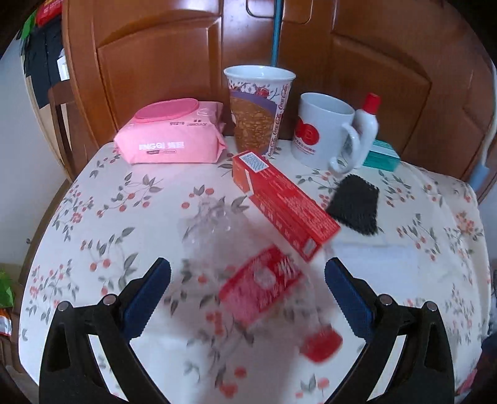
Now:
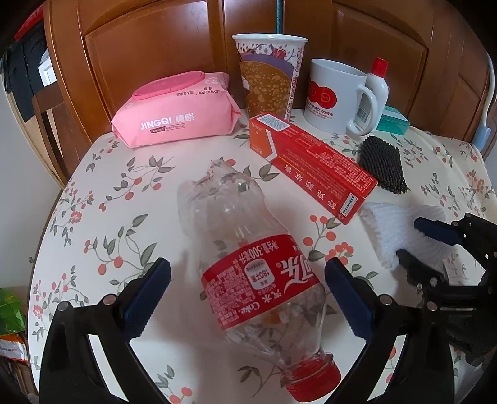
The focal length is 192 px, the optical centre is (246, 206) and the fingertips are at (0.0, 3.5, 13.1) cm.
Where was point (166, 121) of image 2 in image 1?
[160, 146]
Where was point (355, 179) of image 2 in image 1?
[317, 225]
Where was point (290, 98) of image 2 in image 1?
[274, 134]
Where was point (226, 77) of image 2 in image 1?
[219, 106]
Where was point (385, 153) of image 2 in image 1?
[360, 193]
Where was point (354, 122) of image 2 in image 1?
[337, 159]
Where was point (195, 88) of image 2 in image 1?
[186, 119]
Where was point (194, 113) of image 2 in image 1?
[184, 142]
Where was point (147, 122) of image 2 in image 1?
[144, 145]
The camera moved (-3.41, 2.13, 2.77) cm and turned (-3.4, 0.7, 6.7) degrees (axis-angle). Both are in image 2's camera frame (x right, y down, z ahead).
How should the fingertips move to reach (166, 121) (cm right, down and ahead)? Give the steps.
In image 1: (160, 146)
Lens distortion: too large to triangulate
Depth by eye ≈ 20.6 cm
Right of the camera ≈ -9.9 cm
Down from the camera ≈ -10.5 cm
From the fingertips = (right, down, depth) - fingertips = (-9.9, -10.5, 20.6) - (0.0, 3.5, 13.1) = (-9.9, -14.0, 7.5) cm
Is that point where the fingertips would close? no
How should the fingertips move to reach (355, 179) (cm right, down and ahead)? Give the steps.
In image 1: (317, 225)
Lens distortion: too large to triangulate
Depth by eye ≈ 13.7 cm
Right of the camera ≈ 8.9 cm
Down from the camera ≈ -2.3 cm
From the fingertips = (right, down, depth) - fingertips = (8.9, -2.3, 13.7) - (0.0, 3.5, 13.1) = (8.9, -5.8, 0.6) cm
Is that point where the fingertips would close? no
